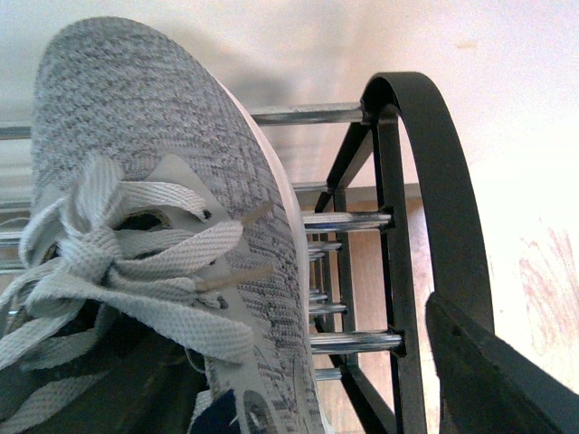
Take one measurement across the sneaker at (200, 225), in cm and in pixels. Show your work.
Physical size ≈ 8.5 cm
Edges: (27, 225), (301, 225)
Apparent size = 301 − 27 = 274 px
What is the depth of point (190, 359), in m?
0.074
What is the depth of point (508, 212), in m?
0.641
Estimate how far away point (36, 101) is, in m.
0.122
